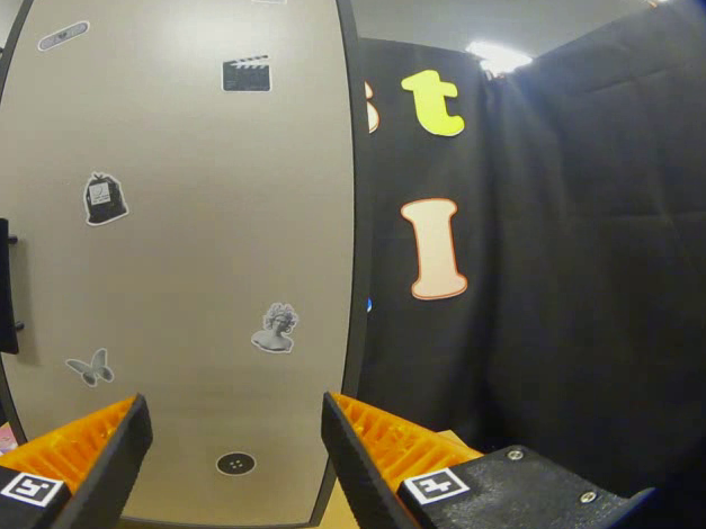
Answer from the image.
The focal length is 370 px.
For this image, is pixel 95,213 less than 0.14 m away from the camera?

no

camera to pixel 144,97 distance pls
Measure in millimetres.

About 251 mm from the camera.

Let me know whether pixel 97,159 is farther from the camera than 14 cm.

yes

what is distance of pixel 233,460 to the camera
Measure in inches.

Somewhere near 12.9 in.

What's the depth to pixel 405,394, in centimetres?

Close to 117.2 cm.

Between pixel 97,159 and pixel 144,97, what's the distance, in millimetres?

About 79 mm apart.

